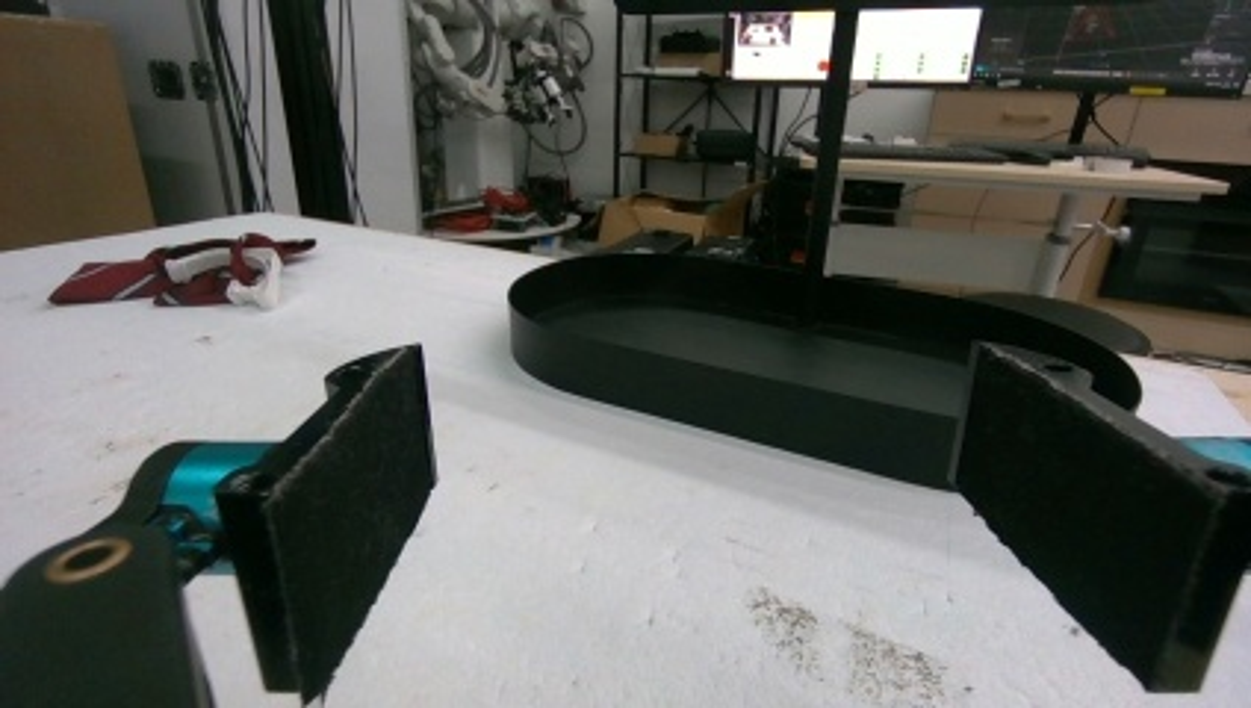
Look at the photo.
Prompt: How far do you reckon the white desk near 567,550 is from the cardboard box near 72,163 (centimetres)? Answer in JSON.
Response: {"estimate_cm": 205.5}

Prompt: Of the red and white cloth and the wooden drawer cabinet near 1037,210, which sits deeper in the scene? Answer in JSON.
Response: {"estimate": "wooden drawer cabinet"}

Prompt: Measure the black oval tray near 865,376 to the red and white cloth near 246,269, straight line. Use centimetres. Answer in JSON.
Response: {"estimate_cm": 38.7}

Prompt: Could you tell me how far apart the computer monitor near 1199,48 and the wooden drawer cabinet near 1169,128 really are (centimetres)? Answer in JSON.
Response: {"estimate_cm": 61.4}

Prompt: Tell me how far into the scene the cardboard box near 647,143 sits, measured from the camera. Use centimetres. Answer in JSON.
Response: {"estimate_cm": 306.2}

